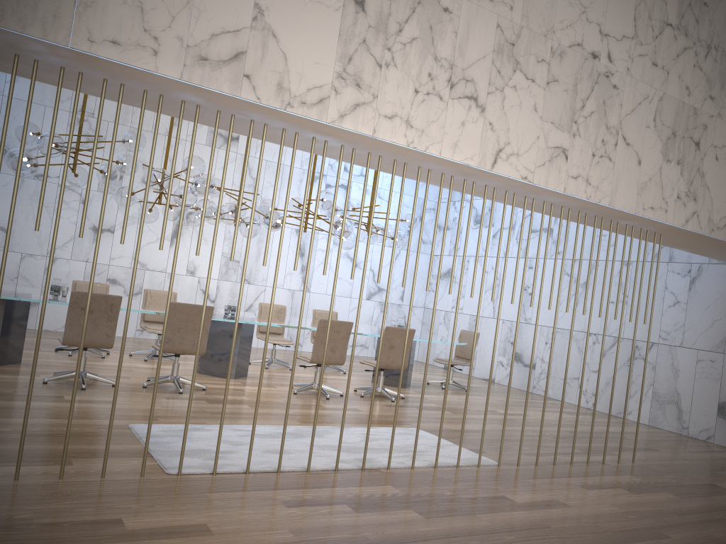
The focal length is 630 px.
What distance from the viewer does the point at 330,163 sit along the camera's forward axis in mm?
13310

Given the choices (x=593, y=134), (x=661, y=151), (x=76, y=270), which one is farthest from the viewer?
(x=76, y=270)

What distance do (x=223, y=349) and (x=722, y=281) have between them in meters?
7.01

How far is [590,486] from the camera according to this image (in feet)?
17.8

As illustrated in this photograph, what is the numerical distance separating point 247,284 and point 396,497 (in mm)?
8598

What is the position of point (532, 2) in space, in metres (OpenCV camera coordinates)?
(1.41, -2.25, 5.25)

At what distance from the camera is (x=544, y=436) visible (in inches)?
292

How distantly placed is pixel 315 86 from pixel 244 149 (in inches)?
330

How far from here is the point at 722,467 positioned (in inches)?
278

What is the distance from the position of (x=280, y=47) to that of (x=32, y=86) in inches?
59.4

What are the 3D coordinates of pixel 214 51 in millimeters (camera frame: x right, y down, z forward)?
(-923, -1372, 3906)

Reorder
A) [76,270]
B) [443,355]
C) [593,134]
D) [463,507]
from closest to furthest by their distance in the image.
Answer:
[463,507] → [593,134] → [76,270] → [443,355]

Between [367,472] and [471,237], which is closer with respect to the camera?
[367,472]

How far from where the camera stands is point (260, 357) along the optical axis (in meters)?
11.2

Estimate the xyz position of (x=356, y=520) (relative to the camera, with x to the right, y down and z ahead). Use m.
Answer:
(-0.04, 1.51, 3.81)

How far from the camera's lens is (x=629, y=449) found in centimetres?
738

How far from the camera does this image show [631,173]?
599 cm

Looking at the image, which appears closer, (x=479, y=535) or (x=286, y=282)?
(x=479, y=535)

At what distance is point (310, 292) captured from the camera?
43.3ft

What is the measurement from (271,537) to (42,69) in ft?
10.5

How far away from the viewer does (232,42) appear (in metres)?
3.96

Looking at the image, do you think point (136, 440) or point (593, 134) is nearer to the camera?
point (136, 440)

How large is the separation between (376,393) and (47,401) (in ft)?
14.6
